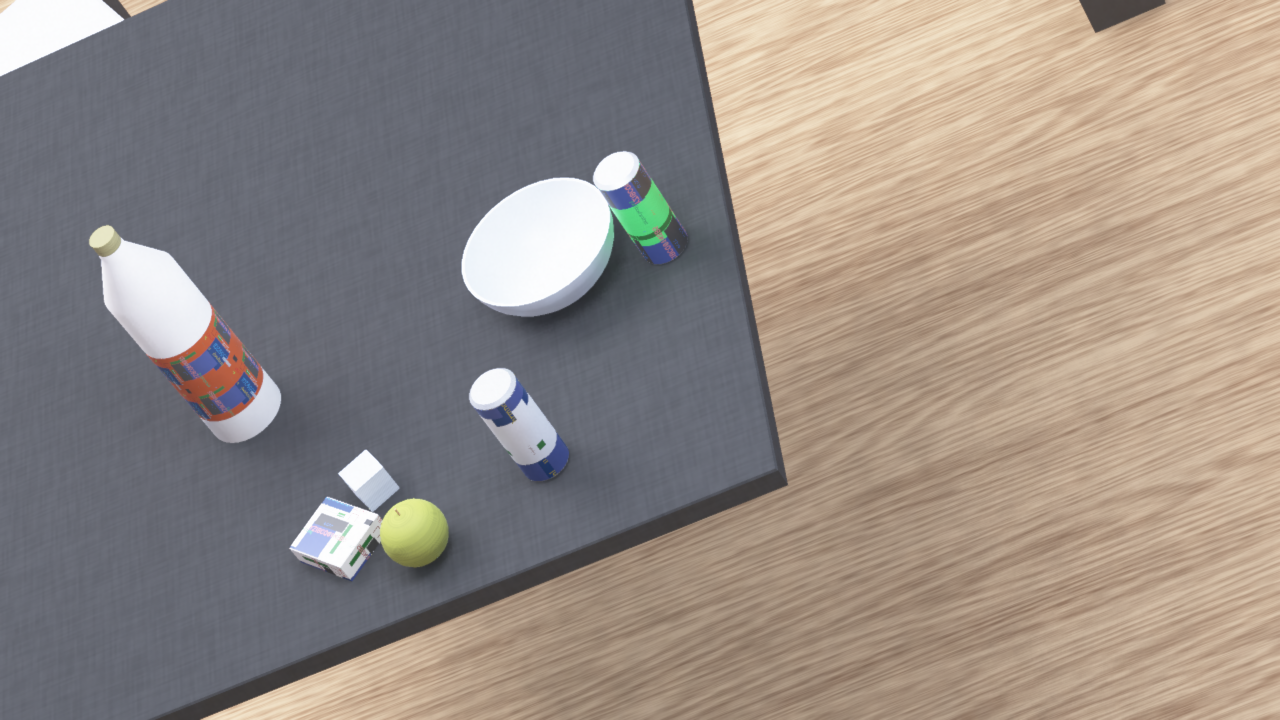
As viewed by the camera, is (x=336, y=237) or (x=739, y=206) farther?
(x=739, y=206)

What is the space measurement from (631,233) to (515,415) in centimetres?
28.2

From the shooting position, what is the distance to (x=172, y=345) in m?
3.877

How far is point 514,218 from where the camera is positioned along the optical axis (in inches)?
156.28

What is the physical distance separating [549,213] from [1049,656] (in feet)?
2.900

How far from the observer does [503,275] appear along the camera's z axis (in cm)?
395.4

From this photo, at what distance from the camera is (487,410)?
3.664 metres

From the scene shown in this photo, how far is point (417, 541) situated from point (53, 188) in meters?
0.968

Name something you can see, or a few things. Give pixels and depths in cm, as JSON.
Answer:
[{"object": "can", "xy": [640, 208], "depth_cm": 381.2}, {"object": "bowl", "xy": [540, 248], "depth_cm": 396.9}]

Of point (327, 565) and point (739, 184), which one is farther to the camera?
point (739, 184)

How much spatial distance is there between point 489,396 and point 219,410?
0.423 m

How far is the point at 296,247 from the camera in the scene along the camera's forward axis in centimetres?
416.4

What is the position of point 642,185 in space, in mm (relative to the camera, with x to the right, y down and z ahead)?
(3, -184, 3801)

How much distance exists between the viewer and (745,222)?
199.51 inches

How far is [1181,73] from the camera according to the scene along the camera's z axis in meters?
4.879

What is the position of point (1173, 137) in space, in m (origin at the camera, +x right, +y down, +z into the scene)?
(0.713, -0.297, 4.812)

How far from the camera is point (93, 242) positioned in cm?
381.2
